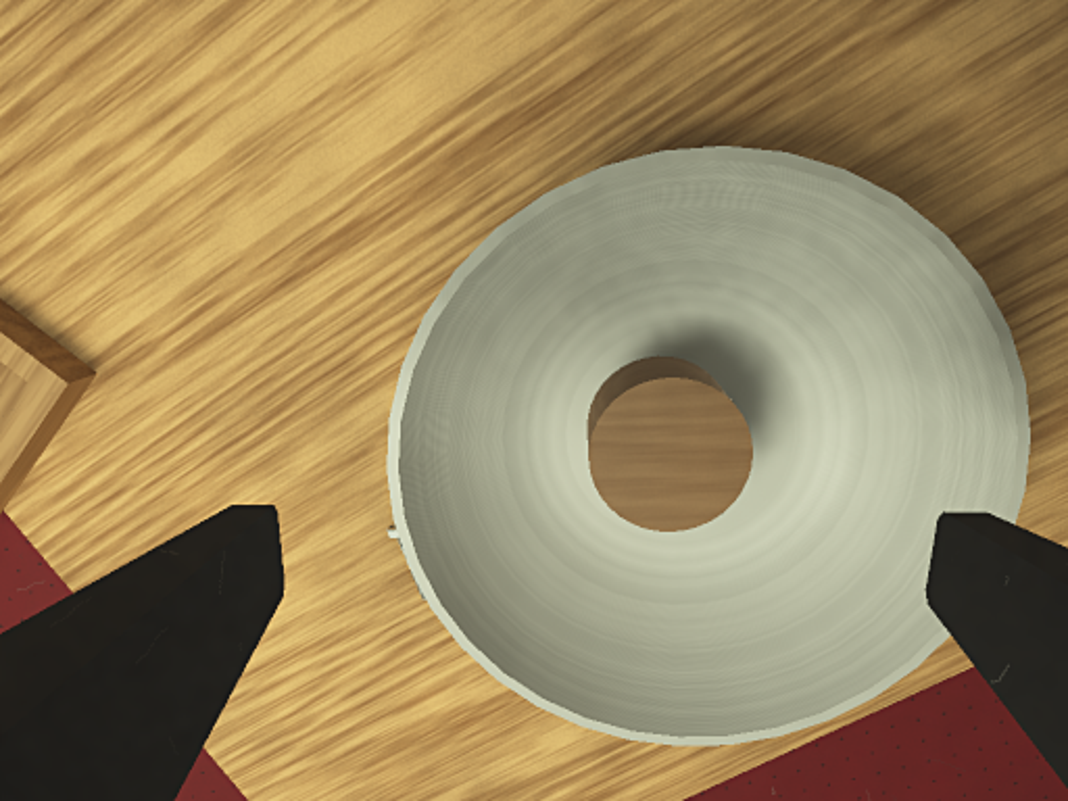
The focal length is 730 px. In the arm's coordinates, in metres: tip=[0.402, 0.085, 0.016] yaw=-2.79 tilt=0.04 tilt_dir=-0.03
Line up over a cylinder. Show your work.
Cylinder: at (666, 445)
Where the gripper would land: (592, 398)
Gap right in the image ~ 0.019 m
Gap up in the image ~ -0.005 m
Image right, in the arm's axes = (cos(yaw), sin(yaw)) = (cos(-2.79), sin(-2.79)) = (-0.939, -0.344)
Image up, in the arm's axes = (-sin(yaw), cos(yaw)) = (0.344, -0.939)
Move = gap right * image right + gap up * image up = 0.019 * (-0.939, -0.344) + (-0.005) * (0.344, -0.939) = (-0.020, -0.002) m
New position = tip + move = (0.402, 0.085) + (-0.020, -0.002) = (0.382, 0.083) m
Length of the move = sqrt((-0.020)**2 + (-0.002)**2) = 0.02010 m
Already lined up (within 0.02 m)? 0.02010 >= 0.02, so no
